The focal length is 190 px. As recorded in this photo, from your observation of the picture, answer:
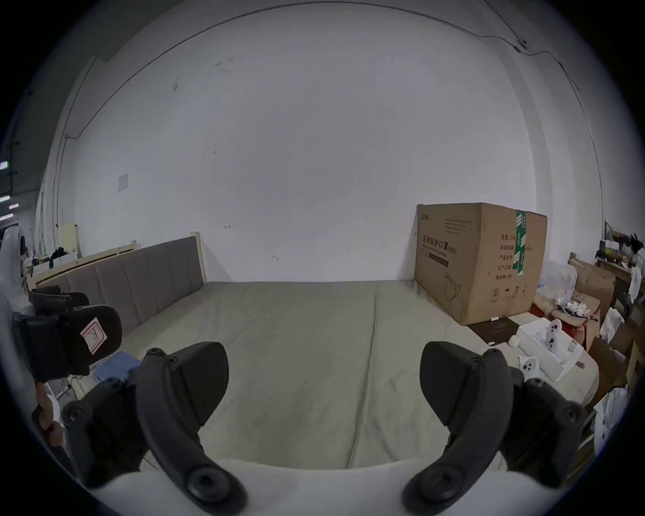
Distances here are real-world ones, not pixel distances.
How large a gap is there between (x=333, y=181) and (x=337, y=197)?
0.327ft

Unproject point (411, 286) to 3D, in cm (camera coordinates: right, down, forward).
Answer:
(54.9, 17.1, 109.0)

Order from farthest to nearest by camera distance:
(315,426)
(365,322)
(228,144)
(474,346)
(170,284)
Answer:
(228,144) → (170,284) → (365,322) → (474,346) → (315,426)

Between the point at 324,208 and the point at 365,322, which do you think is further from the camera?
the point at 324,208

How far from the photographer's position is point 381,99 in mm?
940

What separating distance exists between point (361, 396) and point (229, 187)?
133.3 centimetres

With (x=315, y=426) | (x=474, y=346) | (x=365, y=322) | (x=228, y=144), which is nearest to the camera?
(x=315, y=426)

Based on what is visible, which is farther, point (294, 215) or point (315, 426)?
point (294, 215)

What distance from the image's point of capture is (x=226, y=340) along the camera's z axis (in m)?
0.61

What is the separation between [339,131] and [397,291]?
3.393ft

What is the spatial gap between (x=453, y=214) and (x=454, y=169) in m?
0.61

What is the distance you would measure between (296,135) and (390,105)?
2.186 feet

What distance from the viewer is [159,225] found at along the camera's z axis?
122.9cm

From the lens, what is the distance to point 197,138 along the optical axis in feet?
3.47

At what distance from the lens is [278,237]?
1202 mm

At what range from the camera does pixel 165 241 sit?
1257 mm

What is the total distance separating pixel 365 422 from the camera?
1.024 ft

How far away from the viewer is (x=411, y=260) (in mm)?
1192

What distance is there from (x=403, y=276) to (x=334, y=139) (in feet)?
3.29

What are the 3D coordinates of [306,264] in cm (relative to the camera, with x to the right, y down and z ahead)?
(-10.6, 4.0, 123.3)

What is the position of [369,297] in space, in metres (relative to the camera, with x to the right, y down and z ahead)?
(0.243, 0.206, 0.962)

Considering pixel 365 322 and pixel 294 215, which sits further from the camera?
pixel 294 215

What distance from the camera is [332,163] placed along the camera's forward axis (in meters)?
1.08
